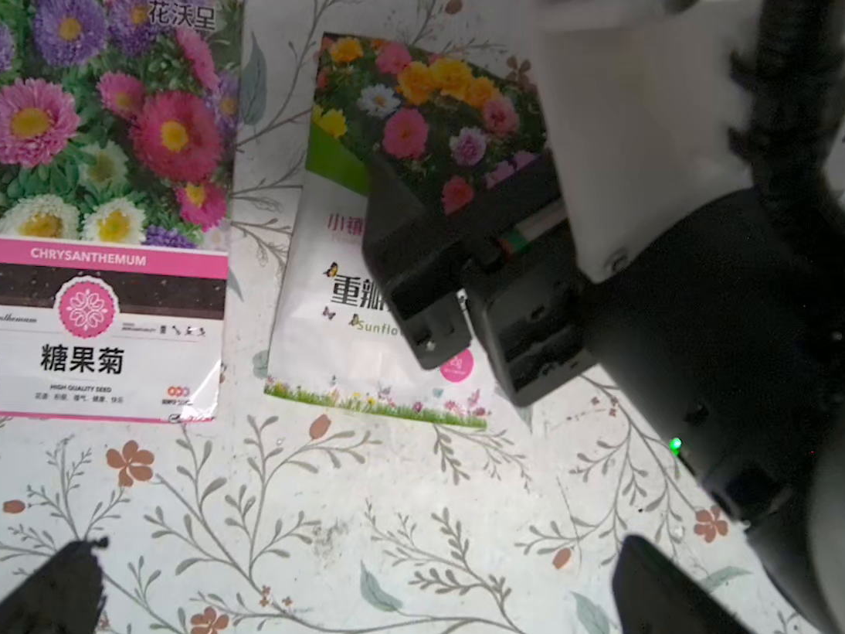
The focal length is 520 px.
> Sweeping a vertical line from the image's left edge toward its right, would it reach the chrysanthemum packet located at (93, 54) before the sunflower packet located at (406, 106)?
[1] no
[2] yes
2
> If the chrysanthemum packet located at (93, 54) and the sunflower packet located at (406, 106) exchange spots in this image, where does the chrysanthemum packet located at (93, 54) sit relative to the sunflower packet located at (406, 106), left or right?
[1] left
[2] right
2
